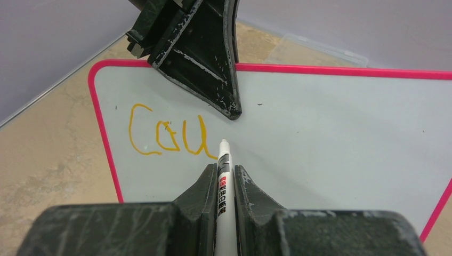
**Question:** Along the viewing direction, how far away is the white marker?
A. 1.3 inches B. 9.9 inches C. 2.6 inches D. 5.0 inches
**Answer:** D. 5.0 inches

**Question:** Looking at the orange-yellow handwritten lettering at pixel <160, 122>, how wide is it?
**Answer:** 0.8 inches.

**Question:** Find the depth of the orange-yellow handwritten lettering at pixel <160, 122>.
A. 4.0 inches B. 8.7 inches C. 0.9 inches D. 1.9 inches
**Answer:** B. 8.7 inches

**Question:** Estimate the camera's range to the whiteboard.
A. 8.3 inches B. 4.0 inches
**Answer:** A. 8.3 inches

